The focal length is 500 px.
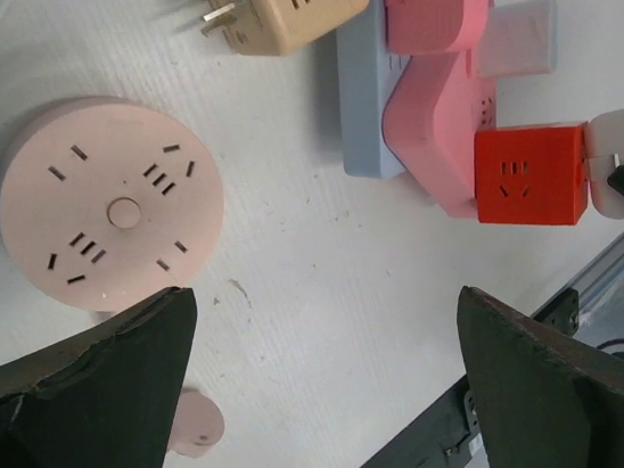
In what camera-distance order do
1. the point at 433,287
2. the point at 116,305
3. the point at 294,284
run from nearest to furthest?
the point at 116,305 < the point at 294,284 < the point at 433,287

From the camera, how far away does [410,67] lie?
26.9 cm

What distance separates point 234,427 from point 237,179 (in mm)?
172

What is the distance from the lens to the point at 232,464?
0.349 meters

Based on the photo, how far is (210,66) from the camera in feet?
0.852

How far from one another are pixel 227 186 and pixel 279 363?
0.441 ft

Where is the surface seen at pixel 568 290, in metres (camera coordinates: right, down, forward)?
(0.292, 0.065, 0.554)

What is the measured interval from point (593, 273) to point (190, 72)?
0.532 metres

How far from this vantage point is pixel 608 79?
0.469 m

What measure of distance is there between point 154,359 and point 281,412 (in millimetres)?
263

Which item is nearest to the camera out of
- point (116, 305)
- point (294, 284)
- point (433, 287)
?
point (116, 305)

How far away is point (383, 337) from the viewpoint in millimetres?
397

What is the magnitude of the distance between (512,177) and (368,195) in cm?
9.6

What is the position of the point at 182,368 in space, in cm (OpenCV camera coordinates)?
(-3.7, 3.8, 14.2)

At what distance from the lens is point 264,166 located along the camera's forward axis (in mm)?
294

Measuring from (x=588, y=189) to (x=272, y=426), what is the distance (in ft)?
0.874

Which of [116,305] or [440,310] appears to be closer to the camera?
[116,305]

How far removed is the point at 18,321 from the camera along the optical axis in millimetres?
246

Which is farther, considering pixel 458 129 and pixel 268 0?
pixel 458 129

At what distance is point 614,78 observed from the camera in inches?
18.68

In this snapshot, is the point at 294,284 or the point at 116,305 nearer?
the point at 116,305

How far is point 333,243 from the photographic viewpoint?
1.115ft

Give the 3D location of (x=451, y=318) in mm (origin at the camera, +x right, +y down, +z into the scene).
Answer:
(125, 76, 442)
